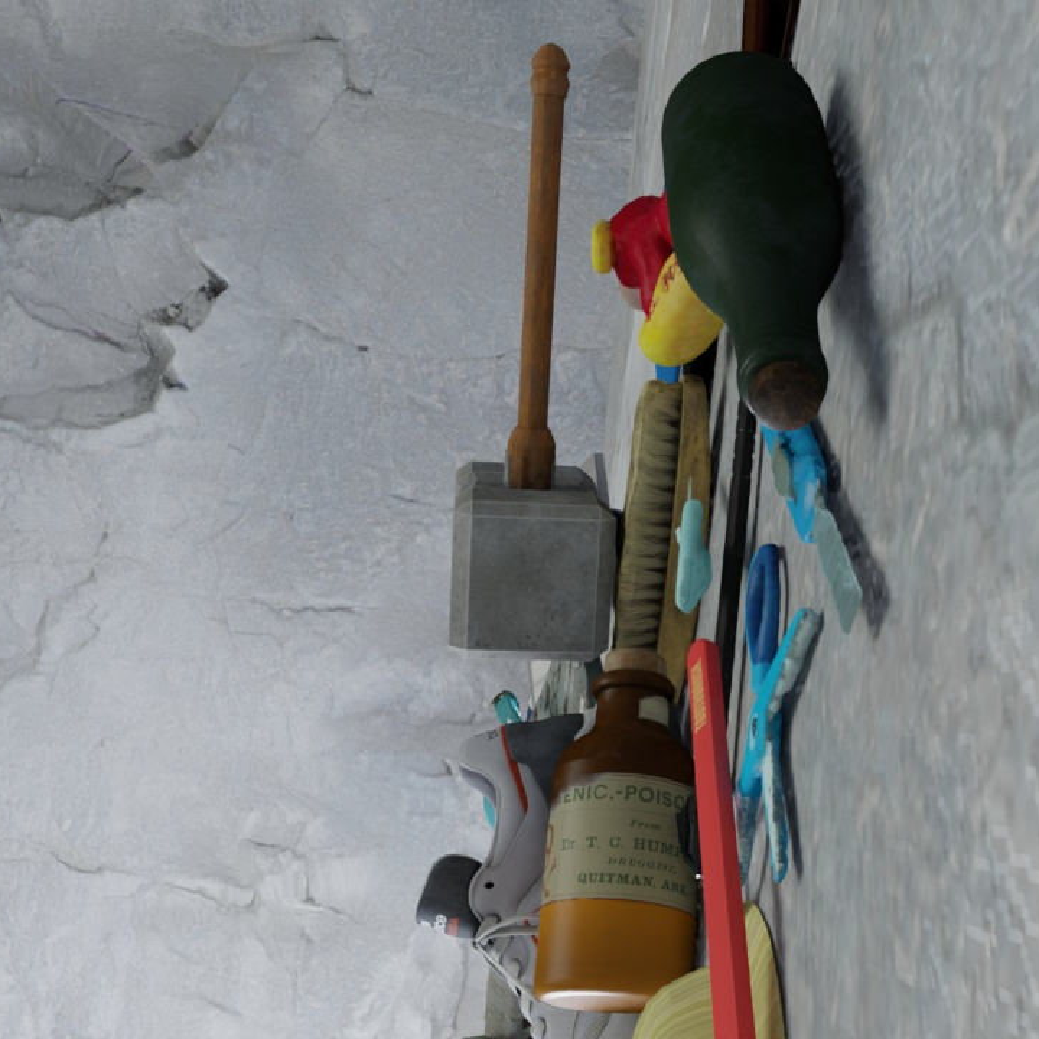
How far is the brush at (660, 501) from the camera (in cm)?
70.1
